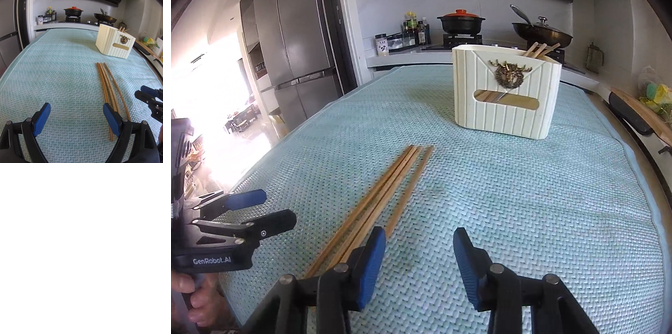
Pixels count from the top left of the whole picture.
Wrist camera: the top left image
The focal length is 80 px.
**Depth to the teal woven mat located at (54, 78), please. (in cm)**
19.5

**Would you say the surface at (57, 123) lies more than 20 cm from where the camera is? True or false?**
False

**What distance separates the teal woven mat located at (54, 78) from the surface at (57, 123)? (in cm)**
11.7

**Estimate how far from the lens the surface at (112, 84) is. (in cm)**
20.9

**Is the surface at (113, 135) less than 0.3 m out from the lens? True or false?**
True

